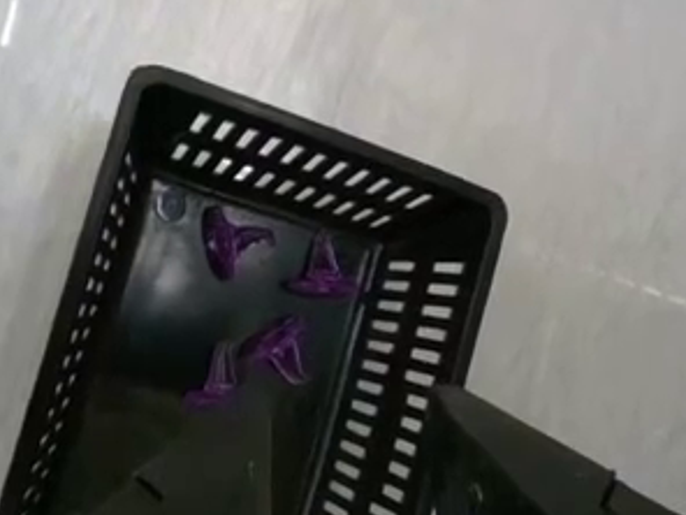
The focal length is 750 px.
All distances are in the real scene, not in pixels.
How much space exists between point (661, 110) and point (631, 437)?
0.429ft

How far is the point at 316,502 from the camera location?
24.6cm

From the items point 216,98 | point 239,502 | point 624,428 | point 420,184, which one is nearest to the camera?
point 239,502

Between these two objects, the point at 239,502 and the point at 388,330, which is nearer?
the point at 239,502

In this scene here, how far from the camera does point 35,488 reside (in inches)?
7.61

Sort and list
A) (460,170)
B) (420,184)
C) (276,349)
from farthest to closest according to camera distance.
(460,170) > (276,349) > (420,184)

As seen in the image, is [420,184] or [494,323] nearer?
[420,184]

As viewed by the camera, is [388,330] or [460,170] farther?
[460,170]

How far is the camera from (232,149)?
21.3 centimetres

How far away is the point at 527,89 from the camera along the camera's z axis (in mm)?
289

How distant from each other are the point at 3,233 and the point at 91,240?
0.060 m

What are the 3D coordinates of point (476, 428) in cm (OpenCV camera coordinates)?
(1.6, 2.0, 9.0)

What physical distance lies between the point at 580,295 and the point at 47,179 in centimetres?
19.8

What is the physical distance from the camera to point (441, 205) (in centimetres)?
22.4

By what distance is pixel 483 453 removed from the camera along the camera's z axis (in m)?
0.084

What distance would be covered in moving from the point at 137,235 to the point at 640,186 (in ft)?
0.649

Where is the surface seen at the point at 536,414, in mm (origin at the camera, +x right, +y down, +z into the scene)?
(72, 59, 287)

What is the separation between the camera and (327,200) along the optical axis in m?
0.237

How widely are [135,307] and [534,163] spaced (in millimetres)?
157

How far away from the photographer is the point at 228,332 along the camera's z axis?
241 mm

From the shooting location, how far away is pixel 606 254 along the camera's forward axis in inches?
11.82

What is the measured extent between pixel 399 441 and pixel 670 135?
0.177 m

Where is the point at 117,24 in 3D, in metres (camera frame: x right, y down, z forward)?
(-0.072, -0.073, 0.234)
